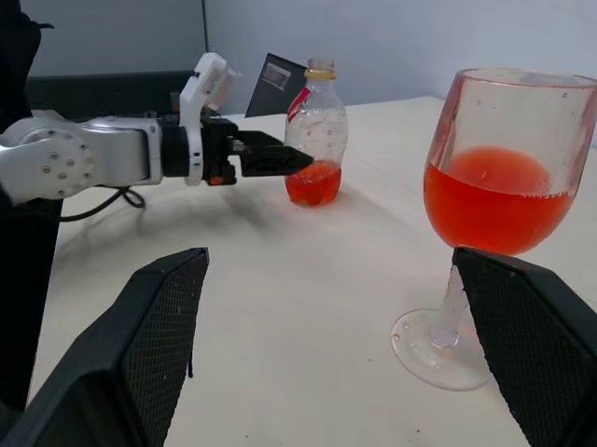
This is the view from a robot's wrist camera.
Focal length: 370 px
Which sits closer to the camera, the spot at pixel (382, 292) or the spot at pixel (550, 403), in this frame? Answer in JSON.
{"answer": "spot at pixel (550, 403)"}
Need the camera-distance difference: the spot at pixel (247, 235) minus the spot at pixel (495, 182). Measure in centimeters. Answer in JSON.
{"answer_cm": 19.0}
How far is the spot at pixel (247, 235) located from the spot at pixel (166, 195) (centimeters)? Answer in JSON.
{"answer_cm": 13.1}
